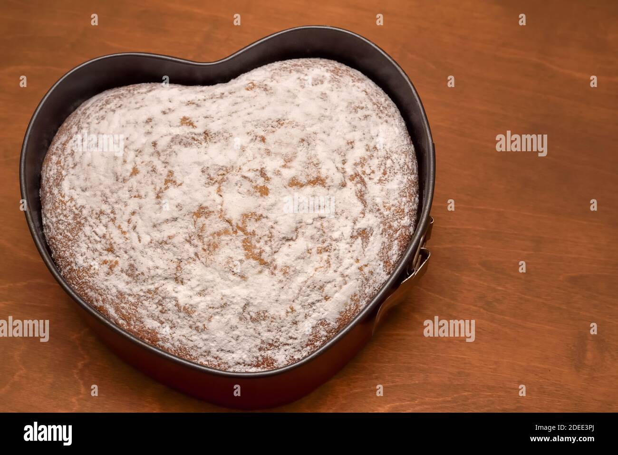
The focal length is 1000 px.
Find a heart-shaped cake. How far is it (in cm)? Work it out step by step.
Position in the image: (232, 209)
Opposite edges: (47, 231), (418, 188)
Size in the image = sqrt((418 - 47)**2 + (231 - 188)**2) = 373 px
Physical size ~ 22.7 cm
Distance = focal length * physical size / size in the image = 1000 * 22.7 / 373 = 60.9 cm
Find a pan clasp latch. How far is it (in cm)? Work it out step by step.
Position in the image: (409, 277)
Opposite edges: (374, 331), (432, 217)
Size in the image = sqrt((432 - 374)**2 + (331 - 217)**2) = 128 px
Physical size ~ 7.9 cm
Distance = focal length * physical size / size in the image = 1000 * 7.9 / 128 = 61.7 cm
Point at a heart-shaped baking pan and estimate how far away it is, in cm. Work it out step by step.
Position in the image: (207, 75)
Opposite edges: (170, 57), (319, 384)
Size in the image = sqrt((319 - 170)**2 + (384 - 57)**2) = 359 px
Physical size ~ 22.9 cm
Distance = focal length * physical size / size in the image = 1000 * 22.9 / 359 = 63.8 cm
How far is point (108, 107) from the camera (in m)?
0.637
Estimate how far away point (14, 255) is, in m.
0.681
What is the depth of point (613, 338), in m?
0.686
